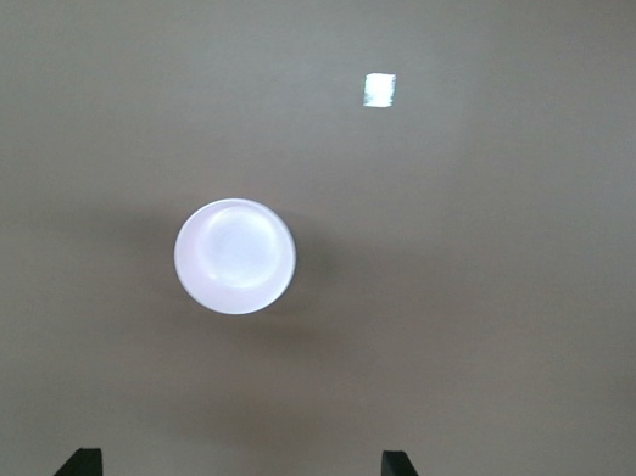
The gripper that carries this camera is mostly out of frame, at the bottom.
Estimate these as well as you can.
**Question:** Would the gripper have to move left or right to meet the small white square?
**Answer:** It's right for the small white square.

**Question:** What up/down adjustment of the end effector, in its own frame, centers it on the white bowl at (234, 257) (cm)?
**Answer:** The gripper should go 5.6 centimetres up.

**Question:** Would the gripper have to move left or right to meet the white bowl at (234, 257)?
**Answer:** It's left for the white bowl.

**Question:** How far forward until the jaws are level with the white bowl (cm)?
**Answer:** That'd be 36.6 centimetres.

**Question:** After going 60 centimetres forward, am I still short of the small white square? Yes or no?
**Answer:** No.

